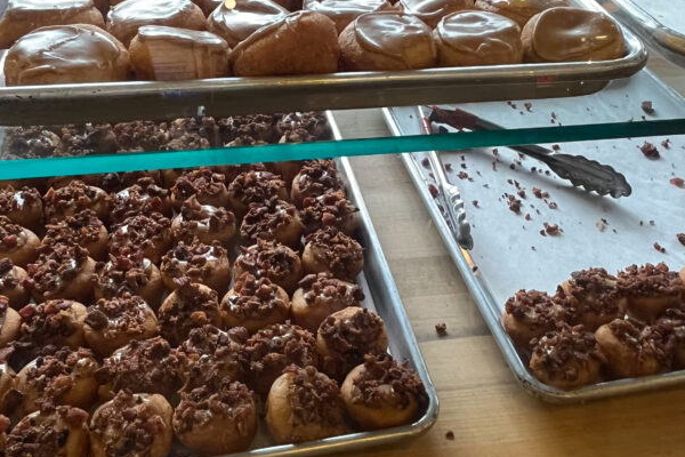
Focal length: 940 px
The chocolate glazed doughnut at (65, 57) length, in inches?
3.1 in
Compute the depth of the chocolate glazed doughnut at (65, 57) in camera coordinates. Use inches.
23.6 in
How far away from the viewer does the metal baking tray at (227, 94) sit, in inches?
23.0 in
